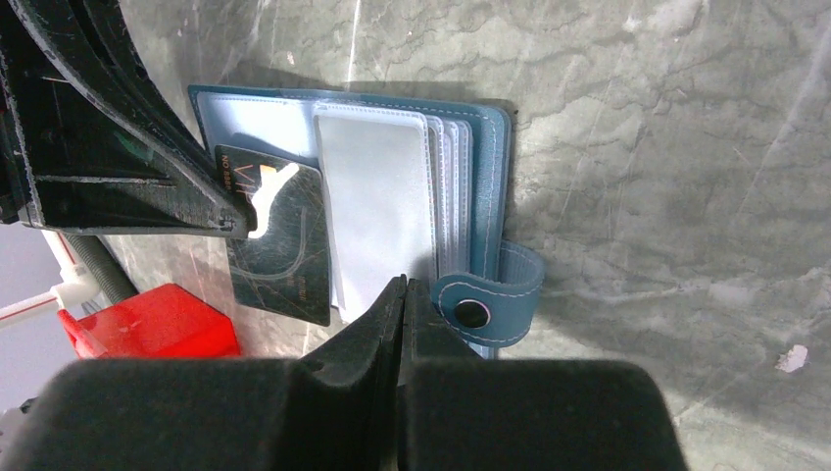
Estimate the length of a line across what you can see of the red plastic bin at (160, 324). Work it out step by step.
Physical span: about 12.5 cm
Edge pixels: (60, 320), (229, 320)
Apparent span = 229 - 60 = 169 px
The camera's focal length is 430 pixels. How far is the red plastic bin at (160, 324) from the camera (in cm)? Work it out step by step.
Distance = focal length * physical span / apparent span = 430 * 12.5 / 169 = 31.8 cm
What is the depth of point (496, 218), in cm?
13.0
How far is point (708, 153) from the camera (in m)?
0.096
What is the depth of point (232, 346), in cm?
31.5
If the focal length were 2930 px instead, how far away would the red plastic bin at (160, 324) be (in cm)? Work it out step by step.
Distance = focal length * physical span / apparent span = 2930 * 12.5 / 169 = 216.7 cm
